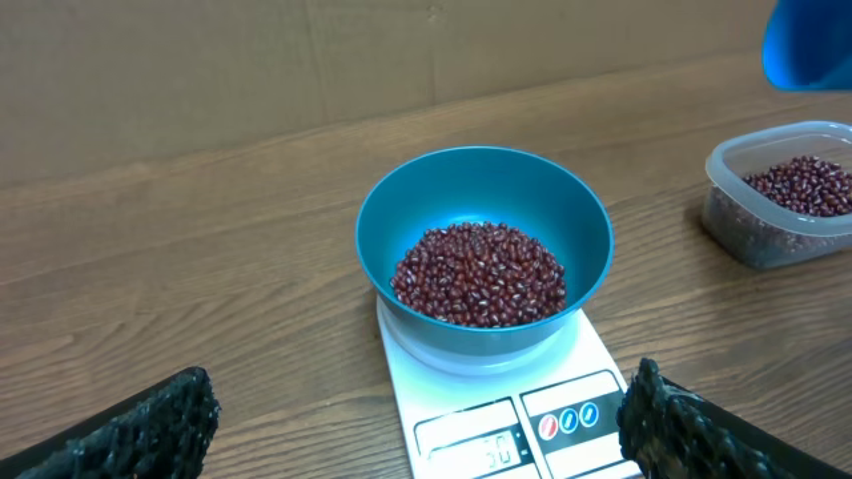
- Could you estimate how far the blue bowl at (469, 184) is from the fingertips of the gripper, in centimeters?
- Around 28 centimeters, I'd say.
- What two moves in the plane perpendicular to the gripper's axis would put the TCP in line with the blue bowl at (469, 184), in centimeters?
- You'd move 3 centimeters right and 4 centimeters down.
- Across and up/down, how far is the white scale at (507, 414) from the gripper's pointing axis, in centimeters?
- Move 5 centimeters right and 15 centimeters down.
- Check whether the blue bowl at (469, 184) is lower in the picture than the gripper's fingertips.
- No.
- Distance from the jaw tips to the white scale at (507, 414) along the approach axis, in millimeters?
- I'd say 133 millimeters.
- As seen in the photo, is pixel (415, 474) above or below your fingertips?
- Pixel (415, 474) appears below the fingertips in the photo.
